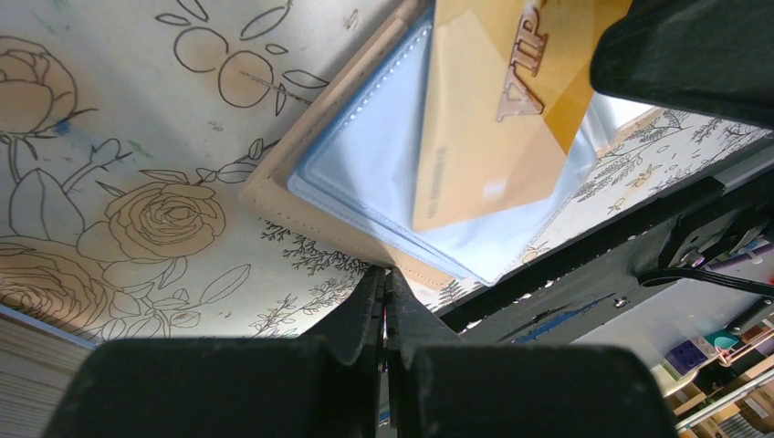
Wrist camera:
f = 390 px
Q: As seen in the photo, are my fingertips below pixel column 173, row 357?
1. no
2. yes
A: 1
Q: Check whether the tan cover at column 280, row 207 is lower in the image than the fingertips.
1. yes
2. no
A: 2
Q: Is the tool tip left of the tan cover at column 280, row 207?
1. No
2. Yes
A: 1
